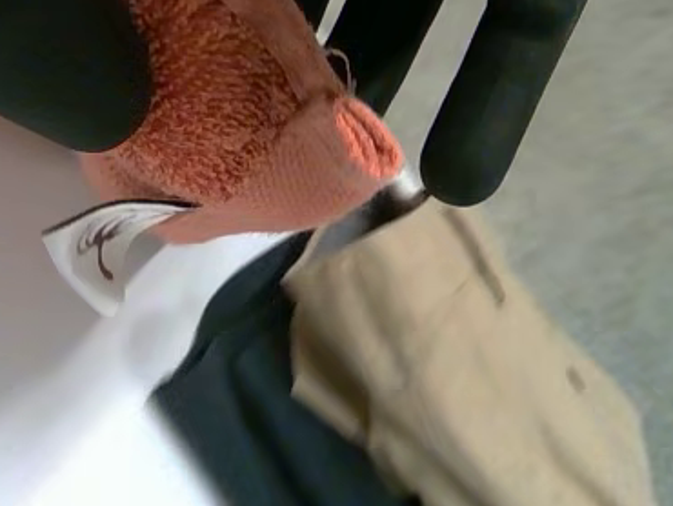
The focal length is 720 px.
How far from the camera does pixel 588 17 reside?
614 millimetres

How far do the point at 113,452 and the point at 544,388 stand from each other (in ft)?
0.56

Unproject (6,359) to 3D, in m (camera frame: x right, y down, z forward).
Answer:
(-0.123, 0.040, 0.258)

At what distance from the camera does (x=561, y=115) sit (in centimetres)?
66.0

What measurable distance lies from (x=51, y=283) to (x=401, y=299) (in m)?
0.14

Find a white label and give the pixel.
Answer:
(102, 246)

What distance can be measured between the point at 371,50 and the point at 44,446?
0.647 feet

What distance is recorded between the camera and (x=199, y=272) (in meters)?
0.36

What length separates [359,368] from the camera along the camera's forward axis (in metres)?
0.29

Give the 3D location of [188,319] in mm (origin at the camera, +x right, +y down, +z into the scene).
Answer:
(-71, 31, 340)

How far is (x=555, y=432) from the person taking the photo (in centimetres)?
29.3

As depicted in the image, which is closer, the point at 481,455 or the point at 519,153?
the point at 481,455

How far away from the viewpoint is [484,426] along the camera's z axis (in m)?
0.28

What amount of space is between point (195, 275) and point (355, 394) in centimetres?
10.2

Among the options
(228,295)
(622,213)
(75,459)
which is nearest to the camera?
(75,459)

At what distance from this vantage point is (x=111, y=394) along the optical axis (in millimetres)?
290

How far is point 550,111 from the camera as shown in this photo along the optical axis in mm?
663

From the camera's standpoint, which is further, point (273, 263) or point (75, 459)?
point (273, 263)
